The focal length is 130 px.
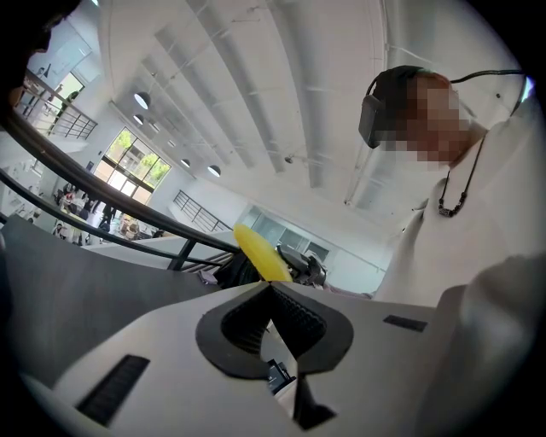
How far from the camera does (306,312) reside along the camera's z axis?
0.068 metres

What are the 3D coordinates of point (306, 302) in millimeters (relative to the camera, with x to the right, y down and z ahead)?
(22, 54, 74)

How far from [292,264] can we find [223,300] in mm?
204

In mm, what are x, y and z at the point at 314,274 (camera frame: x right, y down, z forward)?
(99, 132, 286)

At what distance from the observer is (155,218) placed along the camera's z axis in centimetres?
53.1

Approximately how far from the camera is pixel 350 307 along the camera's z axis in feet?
0.208

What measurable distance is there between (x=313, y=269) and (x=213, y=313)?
10.77 inches

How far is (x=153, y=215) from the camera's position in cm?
51.8

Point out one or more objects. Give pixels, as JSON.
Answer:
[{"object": "corn cob", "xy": [261, 252]}]

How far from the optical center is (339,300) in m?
0.072

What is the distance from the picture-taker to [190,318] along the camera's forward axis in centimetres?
5.3

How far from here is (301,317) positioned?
7.2 centimetres

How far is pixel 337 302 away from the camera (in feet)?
0.231

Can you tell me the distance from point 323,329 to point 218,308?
61mm
